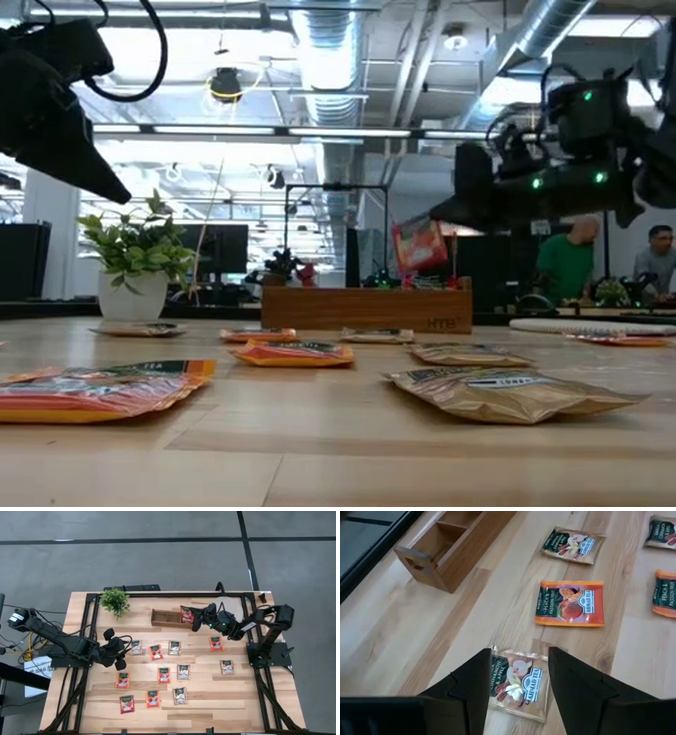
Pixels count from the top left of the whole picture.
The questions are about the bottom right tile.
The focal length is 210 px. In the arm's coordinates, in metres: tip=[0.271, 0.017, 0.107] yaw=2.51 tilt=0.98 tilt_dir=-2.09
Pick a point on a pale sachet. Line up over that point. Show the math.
Pale sachet: pixel (517, 685)
Spot straight below the gripper: (531, 708)
Error right in the picture ≈ -0.012 m
Error up in the picture ≈ 0.021 m
Picture right, in the arm's axes = (cos(yaw), sin(yaw)) = (cos(2.51), sin(2.51)) = (-0.807, 0.590)
Picture up, in the arm's axes = (-sin(yaw), cos(yaw)) = (-0.590, -0.807)
Move = error right × picture right + error up × picture up = -0.012 × (-0.807, 0.590) + 0.021 × (-0.590, -0.807) = (-0.003, -0.024) m
Goal = tip + move = (0.271, 0.017) + (-0.003, -0.024) = (0.268, -0.007) m
Length of the move = √((-0.003)² + (-0.024)²) = 0.024 m
Lined up already (within 0.02 m)? 0.024 ≥ 0.02, so no
